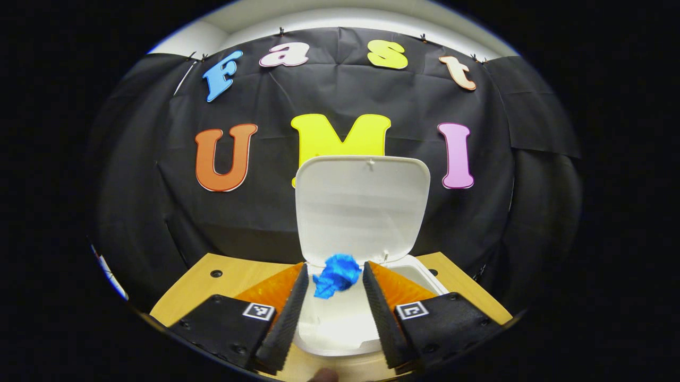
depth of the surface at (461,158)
Roughly 54.3 cm

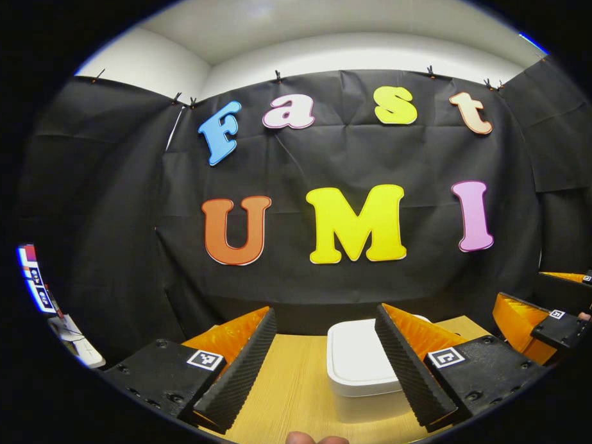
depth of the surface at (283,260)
Roughly 70.7 cm

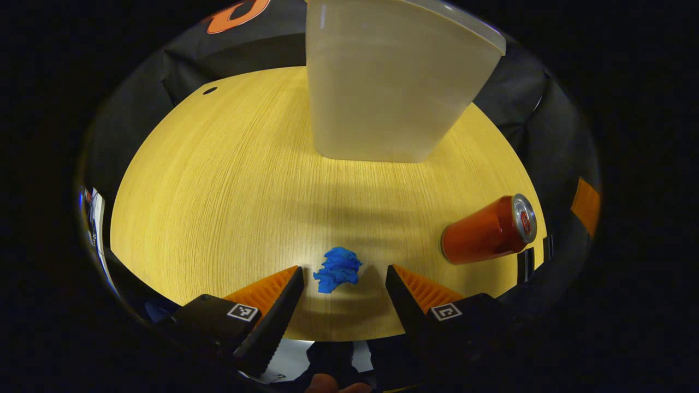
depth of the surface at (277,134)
Roughly 23.4 cm

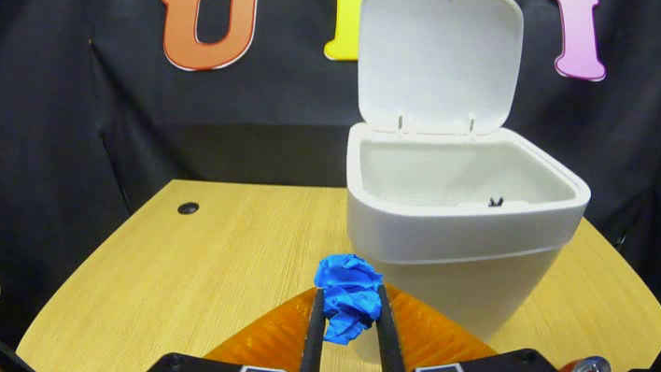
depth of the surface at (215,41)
Roughly 57.4 cm

